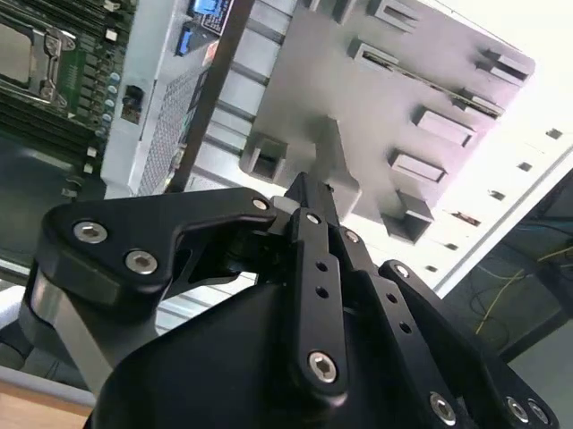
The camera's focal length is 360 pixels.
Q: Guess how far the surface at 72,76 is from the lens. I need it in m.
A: about 0.322 m
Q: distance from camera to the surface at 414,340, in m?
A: about 0.083 m
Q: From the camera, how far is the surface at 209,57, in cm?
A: about 29.5 cm
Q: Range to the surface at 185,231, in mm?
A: about 92 mm
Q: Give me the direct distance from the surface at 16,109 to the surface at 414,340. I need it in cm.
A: about 40.8 cm
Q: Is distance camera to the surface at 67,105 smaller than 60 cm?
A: yes
